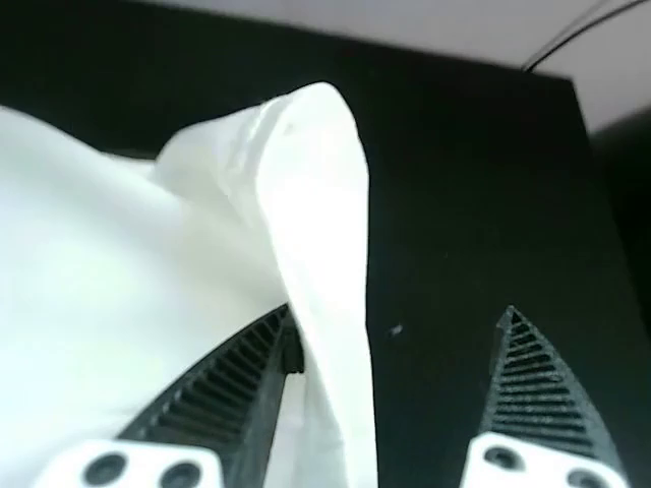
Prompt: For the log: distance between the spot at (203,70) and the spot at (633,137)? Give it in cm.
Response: Looks like 40.7 cm.

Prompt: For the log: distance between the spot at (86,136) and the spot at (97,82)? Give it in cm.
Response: Looks like 3.5 cm.

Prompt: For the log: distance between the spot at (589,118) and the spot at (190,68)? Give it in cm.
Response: Looks like 38.1 cm.

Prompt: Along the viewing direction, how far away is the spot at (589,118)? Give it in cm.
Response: The depth is 45.4 cm.

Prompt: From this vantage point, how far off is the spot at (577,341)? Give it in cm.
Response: 30.9 cm or so.

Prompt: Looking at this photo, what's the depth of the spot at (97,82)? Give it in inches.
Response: Roughly 10.1 in from the viewpoint.

